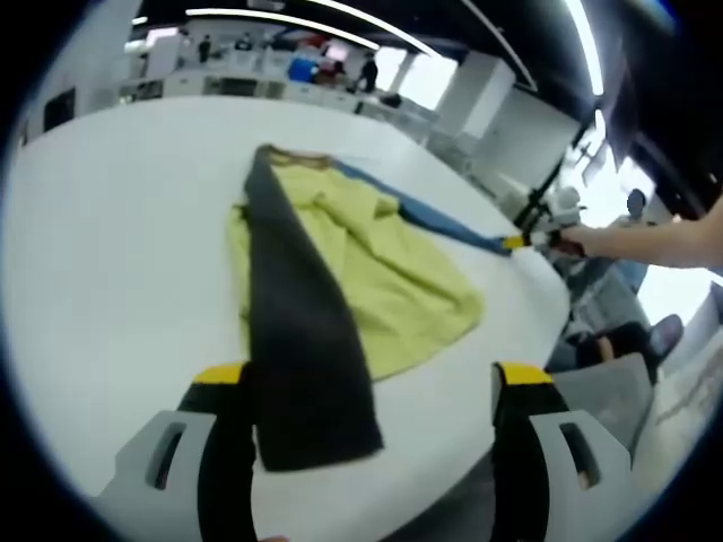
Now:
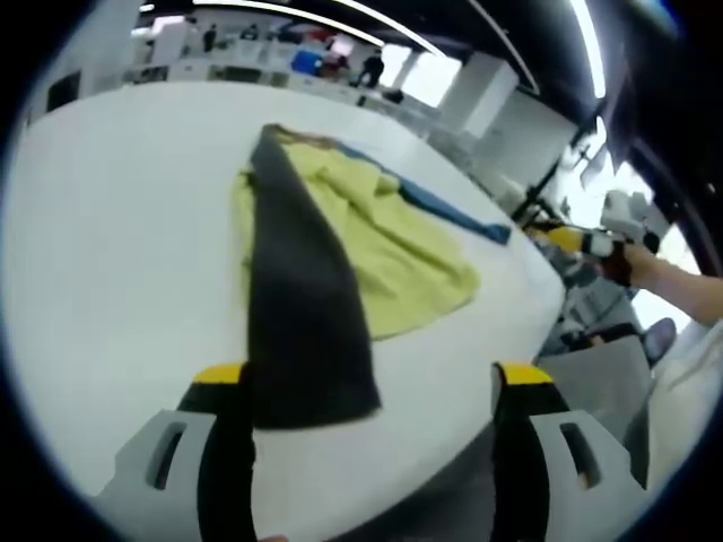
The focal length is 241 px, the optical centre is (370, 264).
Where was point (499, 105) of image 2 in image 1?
[498, 104]
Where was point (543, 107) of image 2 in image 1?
[542, 104]
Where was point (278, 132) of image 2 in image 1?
[272, 154]
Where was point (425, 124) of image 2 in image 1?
[423, 128]
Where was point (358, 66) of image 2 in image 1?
[355, 71]
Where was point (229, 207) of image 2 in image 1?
[224, 245]
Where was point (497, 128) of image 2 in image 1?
[496, 127]
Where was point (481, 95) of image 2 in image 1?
[479, 95]
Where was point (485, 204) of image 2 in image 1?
[487, 213]
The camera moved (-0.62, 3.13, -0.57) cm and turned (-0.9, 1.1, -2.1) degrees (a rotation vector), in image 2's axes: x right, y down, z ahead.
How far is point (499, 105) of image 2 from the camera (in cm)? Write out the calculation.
In image 1: (498, 104)
Lens distortion: too large to triangulate
Estimated depth ≈ 336.3 cm
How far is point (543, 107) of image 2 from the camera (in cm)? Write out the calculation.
In image 1: (542, 104)
Lens distortion: too large to triangulate
Estimated depth ≈ 309.7 cm
